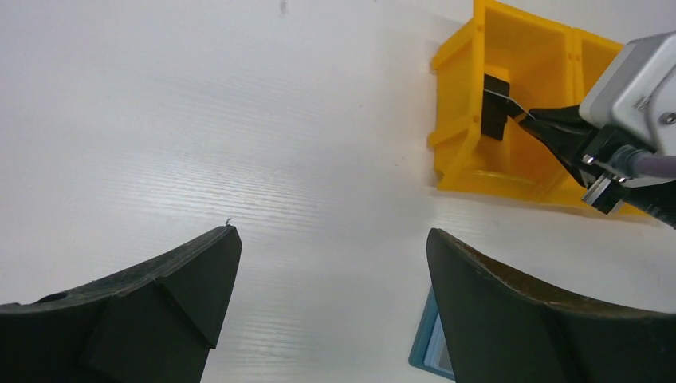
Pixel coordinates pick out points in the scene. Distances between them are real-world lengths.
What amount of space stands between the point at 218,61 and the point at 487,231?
0.326 m

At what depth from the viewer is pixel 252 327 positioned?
29.6 centimetres

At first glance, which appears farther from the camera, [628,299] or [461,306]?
[628,299]

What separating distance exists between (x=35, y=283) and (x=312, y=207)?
220 millimetres

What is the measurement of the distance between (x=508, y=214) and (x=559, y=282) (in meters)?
0.103

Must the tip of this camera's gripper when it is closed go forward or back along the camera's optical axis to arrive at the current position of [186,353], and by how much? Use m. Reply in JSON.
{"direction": "back", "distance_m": 0.048}

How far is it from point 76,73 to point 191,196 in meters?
0.137

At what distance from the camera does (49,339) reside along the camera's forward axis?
55 mm

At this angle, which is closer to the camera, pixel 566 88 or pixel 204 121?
pixel 204 121

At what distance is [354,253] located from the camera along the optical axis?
1.090 feet

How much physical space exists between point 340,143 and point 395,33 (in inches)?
5.71

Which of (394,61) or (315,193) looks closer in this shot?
(315,193)

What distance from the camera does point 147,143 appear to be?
11.45 inches

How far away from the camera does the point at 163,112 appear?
0.978 ft

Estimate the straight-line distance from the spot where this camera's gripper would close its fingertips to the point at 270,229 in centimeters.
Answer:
17.4

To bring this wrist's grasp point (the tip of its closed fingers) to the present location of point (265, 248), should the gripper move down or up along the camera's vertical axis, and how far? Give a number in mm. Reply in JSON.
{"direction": "down", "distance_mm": 31}

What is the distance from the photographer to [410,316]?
34.1cm

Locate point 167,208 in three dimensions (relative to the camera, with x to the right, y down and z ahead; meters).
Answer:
(-0.148, 0.011, 0.289)

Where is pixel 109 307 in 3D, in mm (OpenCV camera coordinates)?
(-47, 22, 69)

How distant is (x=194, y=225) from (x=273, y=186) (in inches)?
2.94

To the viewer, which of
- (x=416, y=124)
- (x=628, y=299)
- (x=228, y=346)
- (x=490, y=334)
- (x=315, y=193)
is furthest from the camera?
(x=628, y=299)

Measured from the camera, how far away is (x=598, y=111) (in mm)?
158

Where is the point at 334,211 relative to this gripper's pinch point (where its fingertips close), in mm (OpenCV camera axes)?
(-3, -2, 183)

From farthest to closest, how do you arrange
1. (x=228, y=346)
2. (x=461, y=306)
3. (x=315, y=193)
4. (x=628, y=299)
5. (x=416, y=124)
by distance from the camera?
(x=628, y=299)
(x=416, y=124)
(x=315, y=193)
(x=228, y=346)
(x=461, y=306)

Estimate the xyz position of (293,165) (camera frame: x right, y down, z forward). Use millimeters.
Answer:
(-46, -28, 326)

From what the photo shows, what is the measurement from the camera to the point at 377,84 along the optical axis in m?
0.365

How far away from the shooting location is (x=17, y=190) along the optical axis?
0.260 m
